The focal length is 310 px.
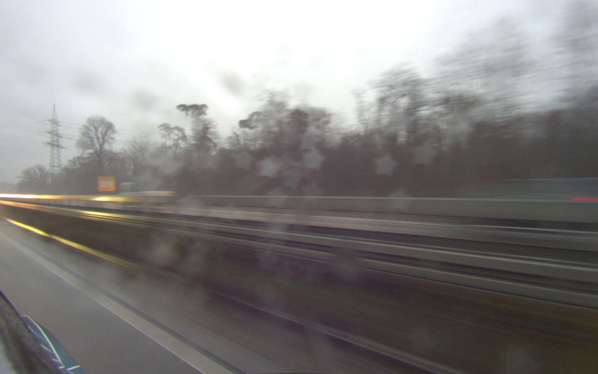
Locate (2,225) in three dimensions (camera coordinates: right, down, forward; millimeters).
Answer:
(-14320, 1874, 15227)

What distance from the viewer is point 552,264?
263 cm

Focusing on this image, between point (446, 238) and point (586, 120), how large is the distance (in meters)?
30.7

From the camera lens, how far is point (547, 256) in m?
2.93

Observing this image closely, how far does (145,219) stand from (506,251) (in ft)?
23.7

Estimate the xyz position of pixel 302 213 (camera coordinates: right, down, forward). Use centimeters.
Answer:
(12, 40, 455)

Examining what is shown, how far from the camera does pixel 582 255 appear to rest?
2.94m

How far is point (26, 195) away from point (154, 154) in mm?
22205

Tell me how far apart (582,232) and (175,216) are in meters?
7.82

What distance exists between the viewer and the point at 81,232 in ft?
32.9

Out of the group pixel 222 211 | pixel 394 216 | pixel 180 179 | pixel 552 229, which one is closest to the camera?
pixel 552 229

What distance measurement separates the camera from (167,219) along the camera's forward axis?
763 cm

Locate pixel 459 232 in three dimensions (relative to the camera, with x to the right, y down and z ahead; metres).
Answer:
(1.70, 0.46, 3.19)

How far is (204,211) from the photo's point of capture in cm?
628

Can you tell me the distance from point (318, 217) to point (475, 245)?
1.93 meters

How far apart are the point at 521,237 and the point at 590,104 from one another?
31.0m

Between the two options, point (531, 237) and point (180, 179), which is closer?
point (531, 237)

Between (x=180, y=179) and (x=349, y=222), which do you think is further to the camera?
(x=180, y=179)

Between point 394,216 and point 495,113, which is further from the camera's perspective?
point 495,113

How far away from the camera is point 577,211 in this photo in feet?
8.55

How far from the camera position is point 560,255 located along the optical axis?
9.63ft

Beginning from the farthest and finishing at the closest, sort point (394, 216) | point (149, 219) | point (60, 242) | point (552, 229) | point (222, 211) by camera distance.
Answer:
point (60, 242), point (149, 219), point (222, 211), point (394, 216), point (552, 229)

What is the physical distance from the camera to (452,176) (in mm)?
3272
